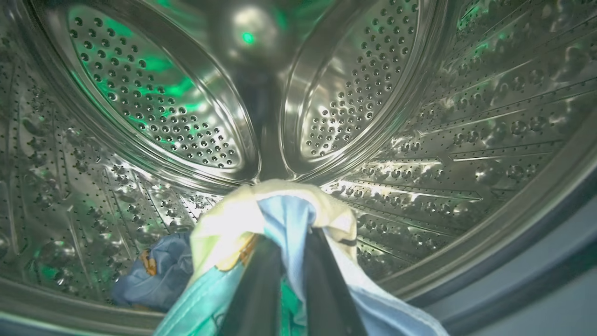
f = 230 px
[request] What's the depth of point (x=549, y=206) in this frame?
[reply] approximately 11.8 cm
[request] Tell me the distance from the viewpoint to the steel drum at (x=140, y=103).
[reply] approximately 32.9 cm
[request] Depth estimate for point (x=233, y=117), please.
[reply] approximately 35.1 cm
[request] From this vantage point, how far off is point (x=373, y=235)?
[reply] approximately 31.7 cm
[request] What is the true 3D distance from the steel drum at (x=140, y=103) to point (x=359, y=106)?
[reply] approximately 33.7 cm
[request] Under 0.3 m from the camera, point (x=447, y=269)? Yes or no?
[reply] yes
